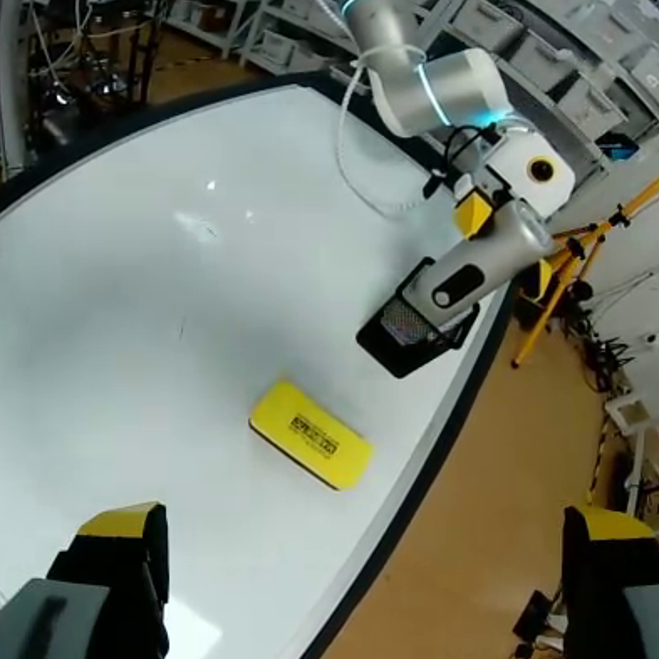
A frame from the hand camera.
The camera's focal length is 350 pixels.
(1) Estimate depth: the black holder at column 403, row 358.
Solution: 37.3 cm
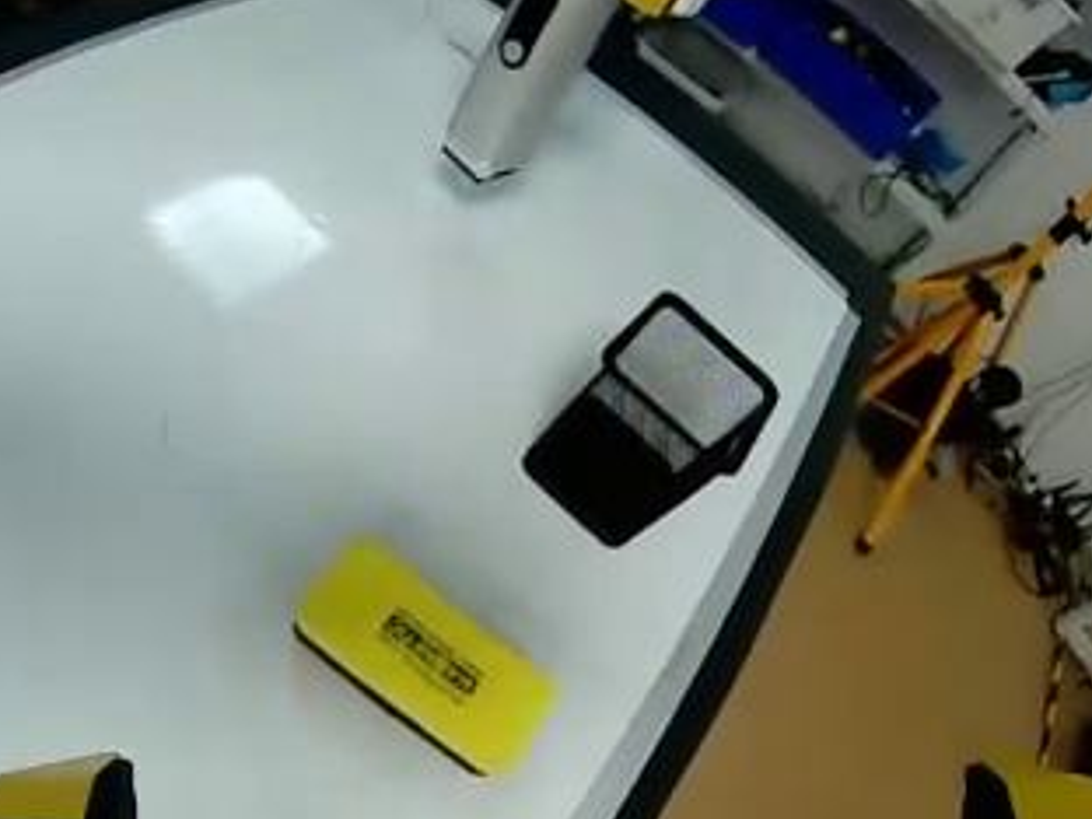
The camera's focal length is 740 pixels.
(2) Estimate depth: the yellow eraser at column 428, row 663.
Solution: 28.9 cm
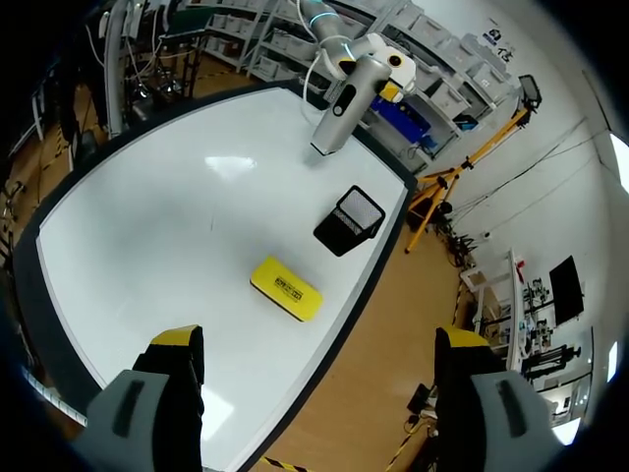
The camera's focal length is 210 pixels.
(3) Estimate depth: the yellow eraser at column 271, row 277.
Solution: 29.3 cm
